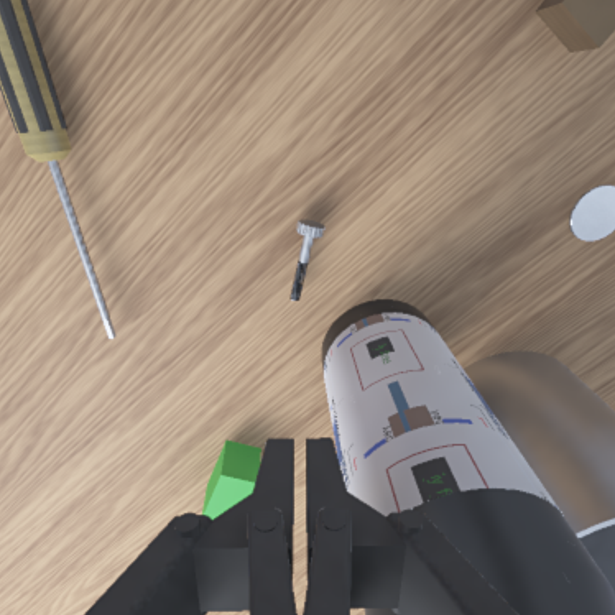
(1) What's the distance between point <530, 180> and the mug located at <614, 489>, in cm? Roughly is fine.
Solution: 13 cm
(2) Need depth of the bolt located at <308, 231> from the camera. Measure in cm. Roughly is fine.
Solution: 18 cm
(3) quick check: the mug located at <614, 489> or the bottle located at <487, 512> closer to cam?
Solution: the bottle
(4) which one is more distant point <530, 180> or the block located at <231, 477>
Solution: the block located at <231, 477>
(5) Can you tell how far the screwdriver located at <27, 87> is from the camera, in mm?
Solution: 143 mm
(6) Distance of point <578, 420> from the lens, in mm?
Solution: 175 mm
